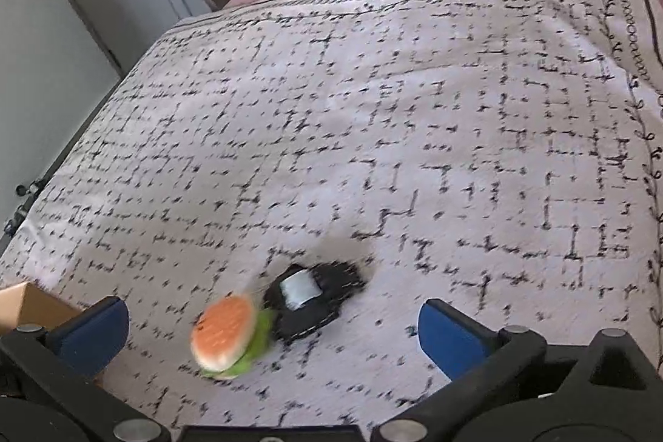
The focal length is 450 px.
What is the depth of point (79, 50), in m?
1.626
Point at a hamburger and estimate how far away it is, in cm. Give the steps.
Position in the image: (233, 332)
Edge pixels: (210, 377), (250, 299)
Apparent span = √((250 − 210)² + (377 − 299)²) = 88 px
Real span ≈ 5.8 cm
Depth = focal length × real span ÷ apparent span = 450 × 5.8 ÷ 88 = 29.7 cm
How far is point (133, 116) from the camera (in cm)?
61.1
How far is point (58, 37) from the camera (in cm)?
153.5
